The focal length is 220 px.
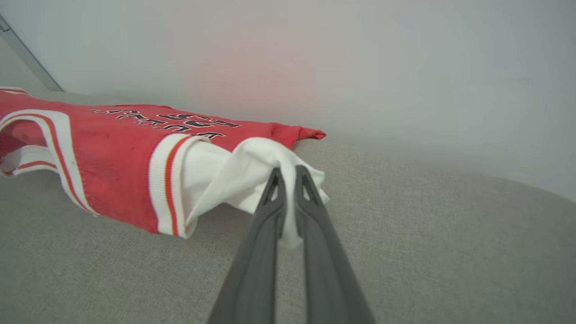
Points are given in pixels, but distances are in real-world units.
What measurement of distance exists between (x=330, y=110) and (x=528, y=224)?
32.8 centimetres

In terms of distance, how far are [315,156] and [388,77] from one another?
198 mm

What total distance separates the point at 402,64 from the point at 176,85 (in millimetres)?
463

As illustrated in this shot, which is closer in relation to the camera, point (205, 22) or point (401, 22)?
point (401, 22)

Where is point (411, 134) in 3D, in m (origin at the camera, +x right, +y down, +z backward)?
(0.246, -0.050, -0.432)

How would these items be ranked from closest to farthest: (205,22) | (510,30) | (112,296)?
(112,296), (510,30), (205,22)

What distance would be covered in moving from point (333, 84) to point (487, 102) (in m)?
0.255

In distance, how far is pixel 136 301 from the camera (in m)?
0.179

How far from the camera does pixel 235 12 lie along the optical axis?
1.166ft

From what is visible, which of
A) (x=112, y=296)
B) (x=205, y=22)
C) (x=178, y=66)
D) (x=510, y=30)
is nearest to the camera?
(x=112, y=296)

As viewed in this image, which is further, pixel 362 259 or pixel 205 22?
pixel 205 22

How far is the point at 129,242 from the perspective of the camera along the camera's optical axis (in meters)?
0.212

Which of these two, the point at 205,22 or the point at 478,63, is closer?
the point at 478,63

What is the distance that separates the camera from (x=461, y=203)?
0.251 m

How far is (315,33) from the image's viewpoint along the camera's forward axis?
1.141 ft

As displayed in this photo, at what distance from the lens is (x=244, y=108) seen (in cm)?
49.4

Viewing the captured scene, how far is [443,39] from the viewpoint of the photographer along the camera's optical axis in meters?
0.309

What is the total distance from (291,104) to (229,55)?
5.87 inches

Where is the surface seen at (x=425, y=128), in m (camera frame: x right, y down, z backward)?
(0.264, -0.060, -0.414)

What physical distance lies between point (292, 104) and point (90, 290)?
39.8 centimetres

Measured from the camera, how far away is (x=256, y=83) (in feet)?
1.440

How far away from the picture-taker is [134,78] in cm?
52.2

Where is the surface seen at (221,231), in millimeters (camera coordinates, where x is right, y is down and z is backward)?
(-66, 72, -220)
